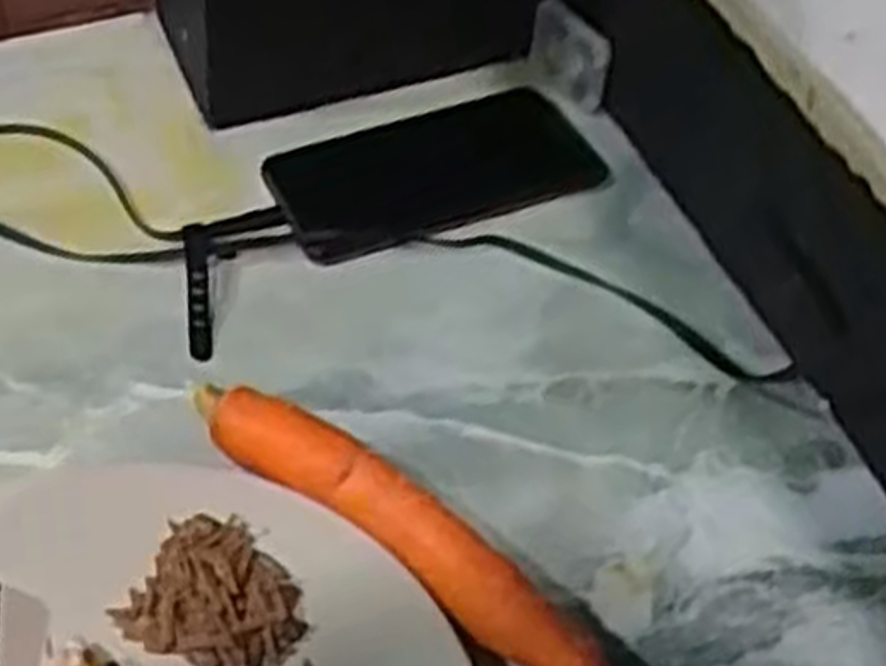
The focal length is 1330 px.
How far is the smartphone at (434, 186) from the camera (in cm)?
65.1
